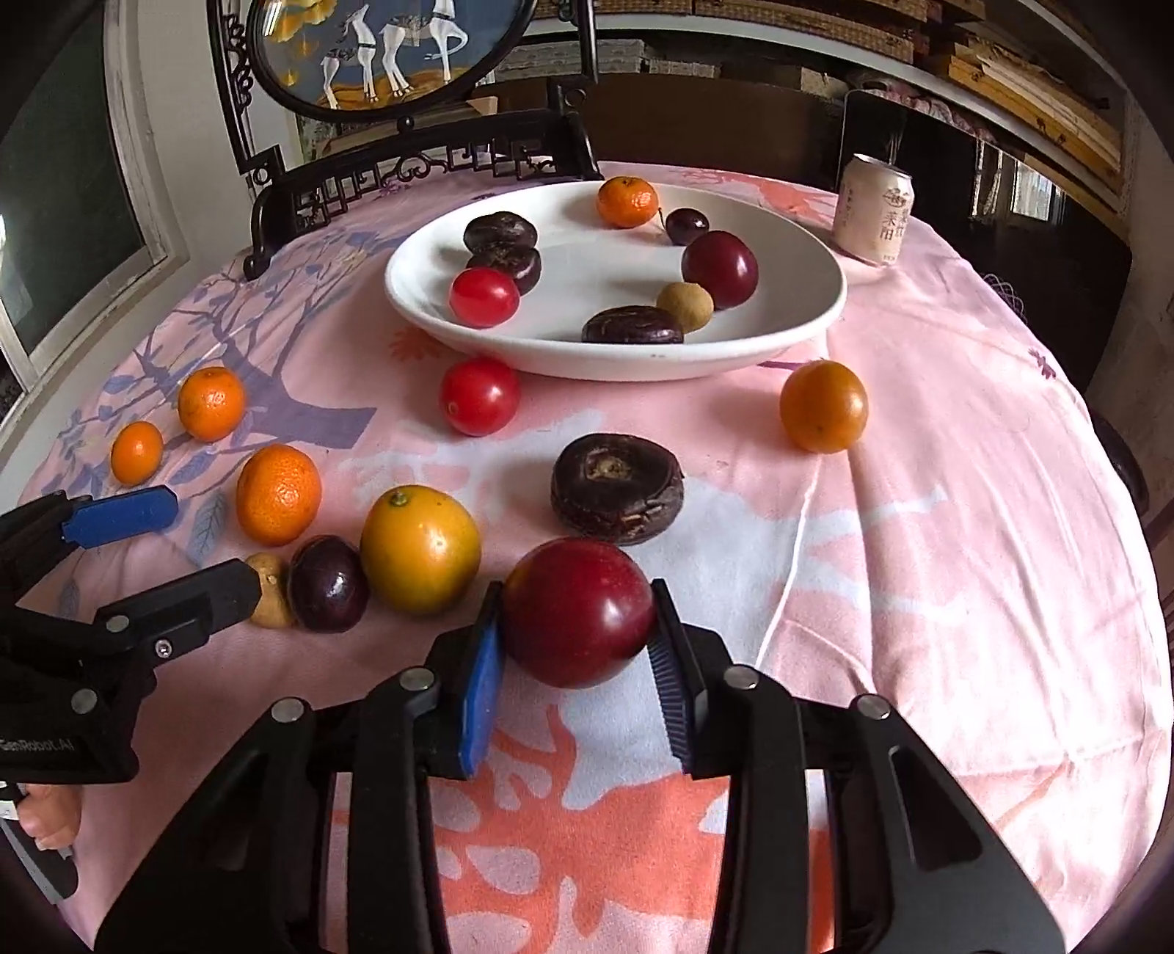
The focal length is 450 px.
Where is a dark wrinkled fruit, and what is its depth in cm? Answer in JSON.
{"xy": [617, 488], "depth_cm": 13.3}
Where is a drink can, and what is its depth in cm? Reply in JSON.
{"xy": [874, 207], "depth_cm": 25.4}
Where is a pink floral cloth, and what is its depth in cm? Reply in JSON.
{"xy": [960, 568], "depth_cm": 12.2}
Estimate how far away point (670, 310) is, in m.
0.188
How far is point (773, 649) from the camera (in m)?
0.117
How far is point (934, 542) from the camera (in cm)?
13.1
